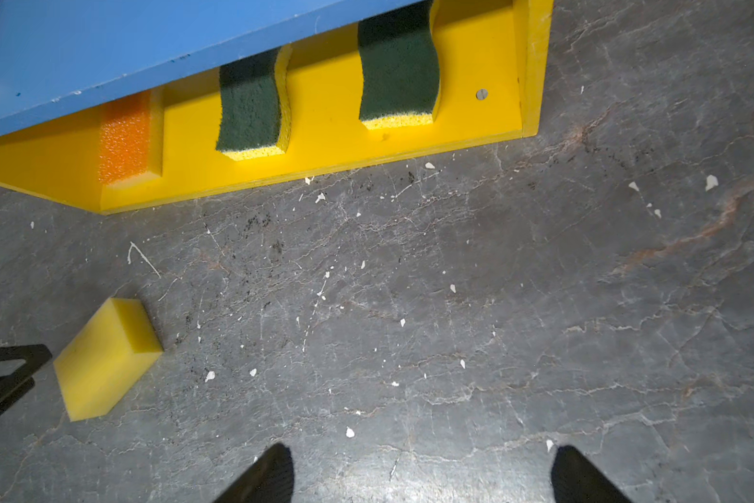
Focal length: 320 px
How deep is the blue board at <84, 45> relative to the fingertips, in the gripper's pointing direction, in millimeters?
193 millimeters
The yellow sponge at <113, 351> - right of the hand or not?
No
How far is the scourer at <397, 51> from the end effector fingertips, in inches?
11.4 inches
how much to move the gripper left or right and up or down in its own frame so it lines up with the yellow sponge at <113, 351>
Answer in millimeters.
308 millimeters left and 122 millimeters down
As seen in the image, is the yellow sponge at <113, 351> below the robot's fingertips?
No
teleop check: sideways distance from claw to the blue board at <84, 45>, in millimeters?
219 millimeters left
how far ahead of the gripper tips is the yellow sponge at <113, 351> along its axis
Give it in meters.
0.198 meters
